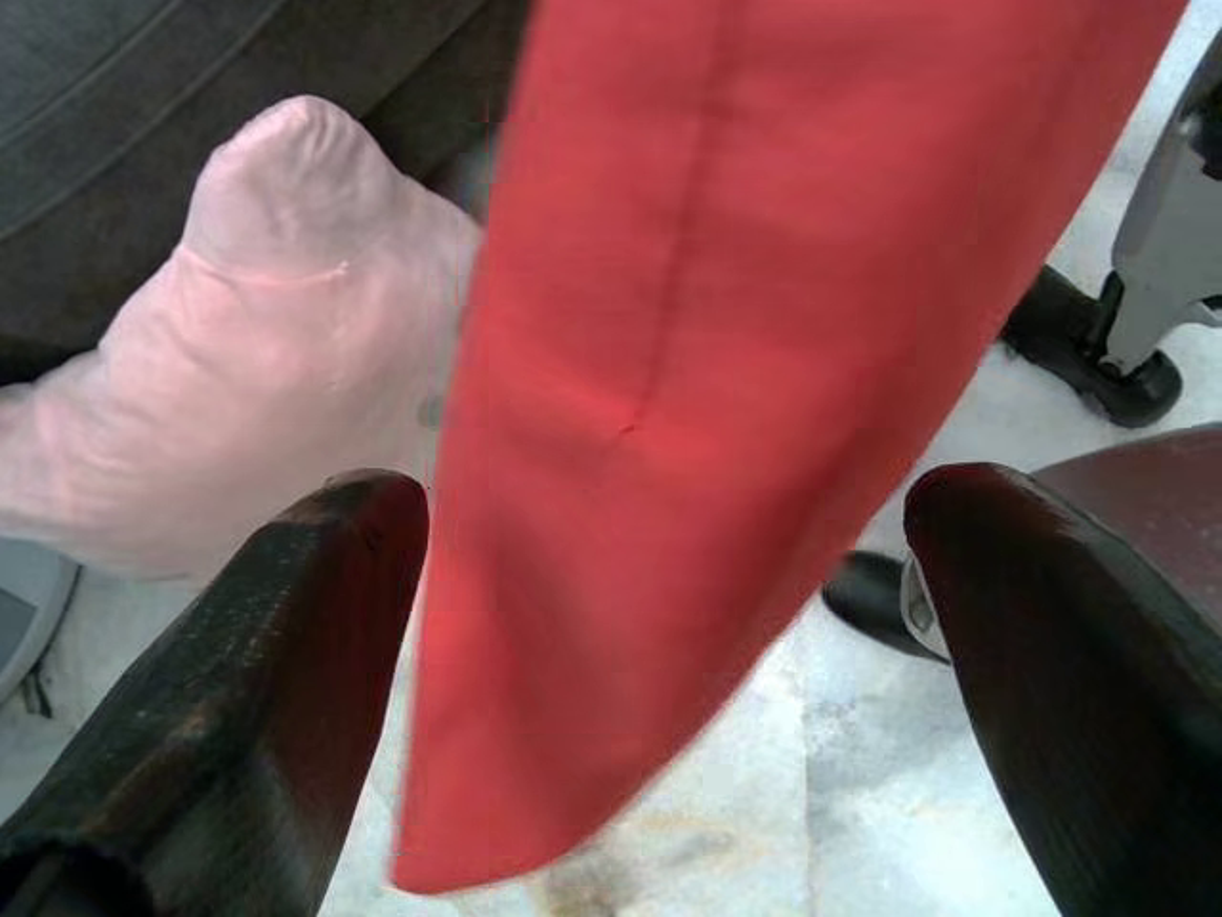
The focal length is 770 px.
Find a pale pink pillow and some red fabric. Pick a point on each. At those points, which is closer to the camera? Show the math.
Pale pink pillow: at (277, 362), depth ~ 52.5 cm
Red fabric: at (778, 211), depth ~ 8.6 cm
Depths: 8.6 < 52.5
Closer to the camera: red fabric
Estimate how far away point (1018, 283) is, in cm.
11.1
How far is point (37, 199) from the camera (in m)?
0.45
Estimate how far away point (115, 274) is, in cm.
50.3
